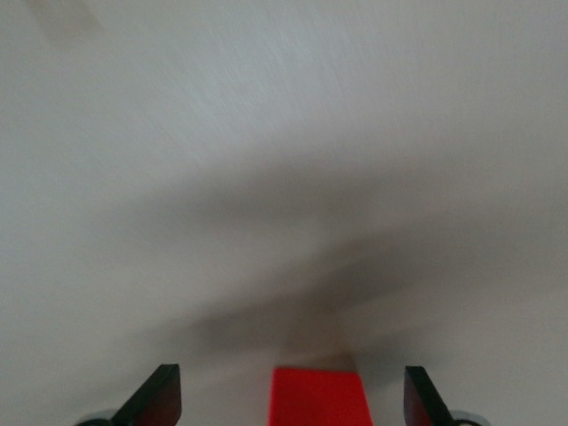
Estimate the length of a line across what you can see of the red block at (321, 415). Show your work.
Real size ≈ 4.5 cm
Opposite edges: (269, 415), (369, 415)
Size in the image = 369 - 269 = 100 px
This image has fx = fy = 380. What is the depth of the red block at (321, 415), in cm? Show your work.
Distance = focal length * real size / size in the image = 380 * 4.5 / 100 = 17.1 cm
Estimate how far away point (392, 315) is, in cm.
20.2
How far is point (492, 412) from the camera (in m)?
0.222
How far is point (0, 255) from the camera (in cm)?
18.0
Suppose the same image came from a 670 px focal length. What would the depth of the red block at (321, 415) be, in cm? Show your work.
Distance = focal length * real size / size in the image = 670 * 4.5 / 100 = 30.1 cm
